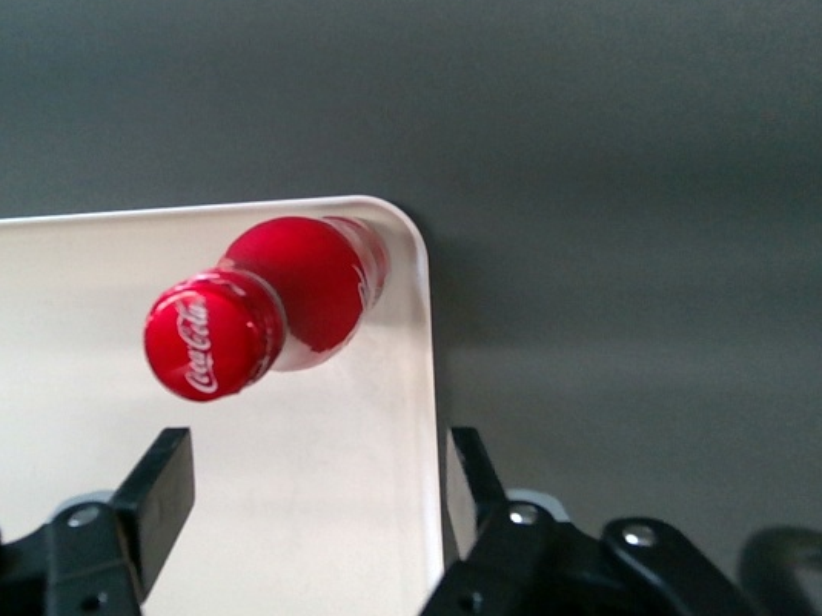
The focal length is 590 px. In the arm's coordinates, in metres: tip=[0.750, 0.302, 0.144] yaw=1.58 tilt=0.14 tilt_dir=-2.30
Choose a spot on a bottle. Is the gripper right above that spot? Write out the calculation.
Bottle: pixel (268, 311)
Where the gripper would land: (364, 341)
Gap right in the image ≈ -0.010 m
Gap up in the image ≈ 0.038 m
Image right, in the arm's axes = (cos(yaw), sin(yaw)) = (cos(1.58), sin(1.58)) = (-0.009, 1.000)
Image up, in the arm's axes = (-sin(yaw), cos(yaw)) = (-1.000, -0.009)
Move = gap right × image right + gap up × image up = -0.010 × (-0.009, 1.000) + 0.038 × (-1.000, -0.009) = (-0.038, -0.010) m
Target = tip + move = (0.750, 0.302) + (-0.038, -0.010) = (0.712, 0.292) m
Length of the move = √((-0.038)² + (-0.010)²) = 0.039 m
Lined up (within 0.02 m)? 0.039 ≥ 0.02, so no
